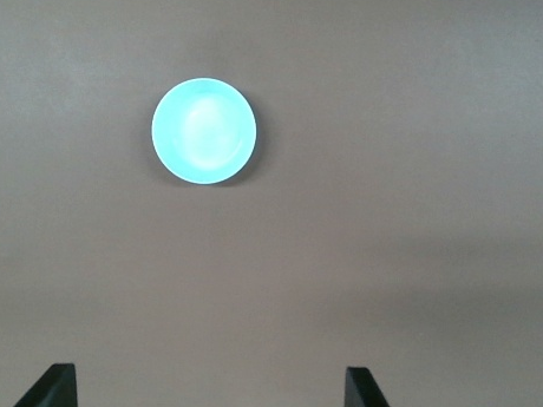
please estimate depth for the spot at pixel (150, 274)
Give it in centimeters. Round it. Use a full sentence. The camera depth at the spot at pixel (150, 274) is 59 centimeters.
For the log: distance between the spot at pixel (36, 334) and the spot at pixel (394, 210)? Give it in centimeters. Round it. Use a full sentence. The straight-line distance between the spot at pixel (36, 334) and the spot at pixel (394, 210) is 50 centimeters.
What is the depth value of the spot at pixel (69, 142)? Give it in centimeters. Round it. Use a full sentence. In camera coordinates, the spot at pixel (69, 142) has a depth of 56 centimeters.
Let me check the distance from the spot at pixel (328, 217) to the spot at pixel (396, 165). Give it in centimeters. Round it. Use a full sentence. In the real scene, the spot at pixel (328, 217) and the spot at pixel (396, 165) are separated by 10 centimeters, point to point.
